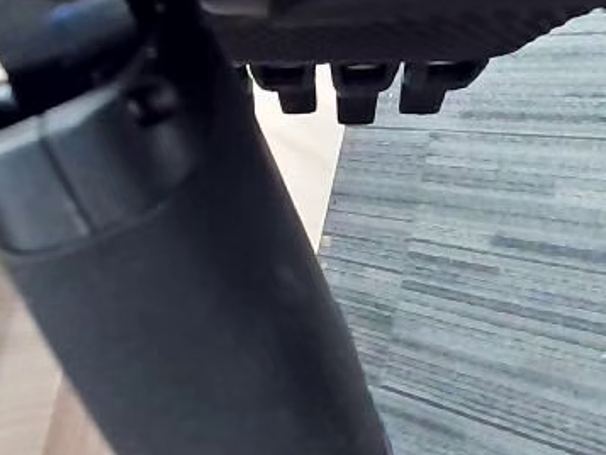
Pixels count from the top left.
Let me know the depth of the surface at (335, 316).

3.0 inches

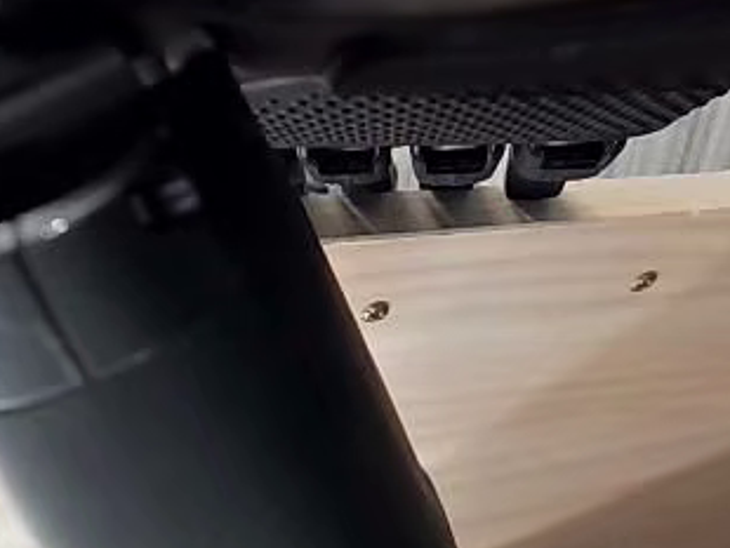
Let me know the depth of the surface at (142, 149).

2.0 inches

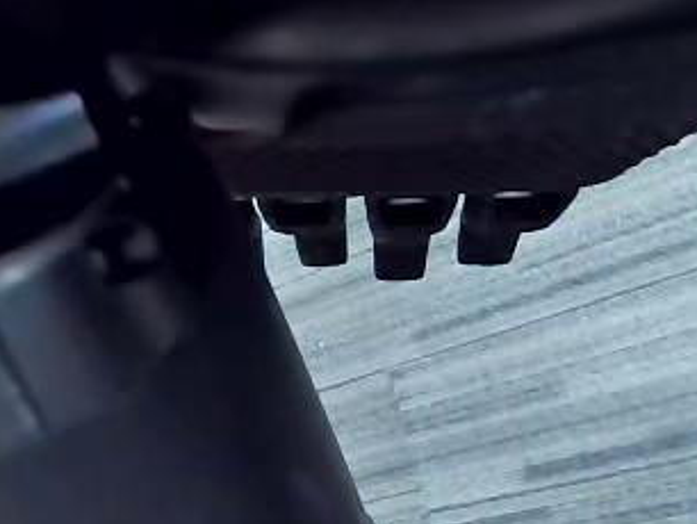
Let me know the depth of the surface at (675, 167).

23.2 inches

